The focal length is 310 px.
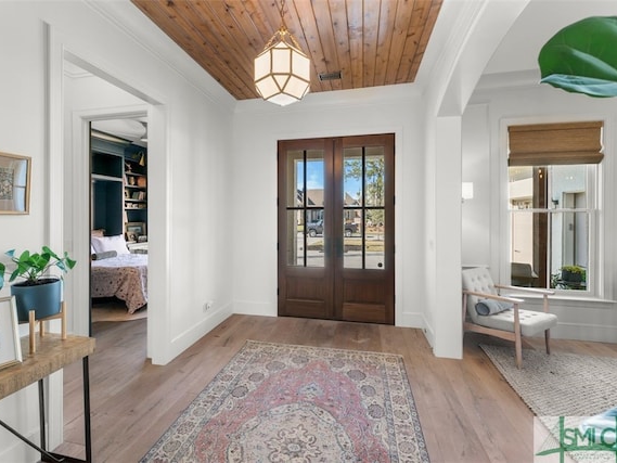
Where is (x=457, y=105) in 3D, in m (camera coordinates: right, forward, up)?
(1.33, 2.79, 1.13)

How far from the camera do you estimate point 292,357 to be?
2.92 m

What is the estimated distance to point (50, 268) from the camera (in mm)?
1776

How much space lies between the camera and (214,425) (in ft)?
6.42

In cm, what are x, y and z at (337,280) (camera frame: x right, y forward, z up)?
(38, 401, -64)

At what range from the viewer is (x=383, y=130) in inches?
152

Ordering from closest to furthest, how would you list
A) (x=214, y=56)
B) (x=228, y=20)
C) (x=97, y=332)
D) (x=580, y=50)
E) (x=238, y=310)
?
(x=580, y=50) → (x=228, y=20) → (x=214, y=56) → (x=97, y=332) → (x=238, y=310)

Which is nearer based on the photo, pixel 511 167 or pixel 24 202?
pixel 24 202

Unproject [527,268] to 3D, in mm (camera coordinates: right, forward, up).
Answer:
(2609, 3749, -439)

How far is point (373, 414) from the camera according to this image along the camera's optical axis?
211cm

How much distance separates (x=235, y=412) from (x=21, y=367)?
128 centimetres

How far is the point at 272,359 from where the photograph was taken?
9.43ft

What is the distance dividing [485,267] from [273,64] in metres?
3.09

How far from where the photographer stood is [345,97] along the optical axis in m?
3.86

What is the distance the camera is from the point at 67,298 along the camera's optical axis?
10.0ft

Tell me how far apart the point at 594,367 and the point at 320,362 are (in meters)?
2.44

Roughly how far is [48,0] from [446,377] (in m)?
3.79

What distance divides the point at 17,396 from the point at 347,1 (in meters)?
3.18

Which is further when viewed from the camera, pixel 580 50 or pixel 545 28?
pixel 545 28

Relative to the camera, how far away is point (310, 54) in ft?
9.67

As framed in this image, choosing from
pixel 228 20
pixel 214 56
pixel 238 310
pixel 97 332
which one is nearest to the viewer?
pixel 228 20

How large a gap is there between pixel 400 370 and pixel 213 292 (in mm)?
2251

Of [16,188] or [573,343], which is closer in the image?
[16,188]
